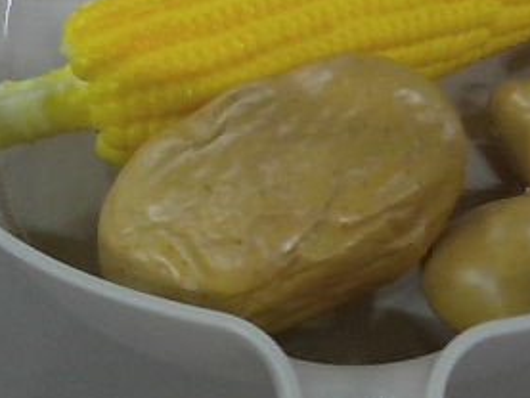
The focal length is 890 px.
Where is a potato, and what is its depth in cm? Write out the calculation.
Pixel: (312, 182)
Edge pixels: (232, 90), (331, 308)
Apparent size = sqrt((331 - 232)^2 + (308 - 90)^2) = 239 px
Actual size: about 5.7 cm
Distance from the camera = focal length * actual size / apparent size = 890 * 5.7 / 239 = 21.2 cm
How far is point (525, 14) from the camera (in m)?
0.234
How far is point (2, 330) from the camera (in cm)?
41.2
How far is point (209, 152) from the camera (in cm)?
20.3
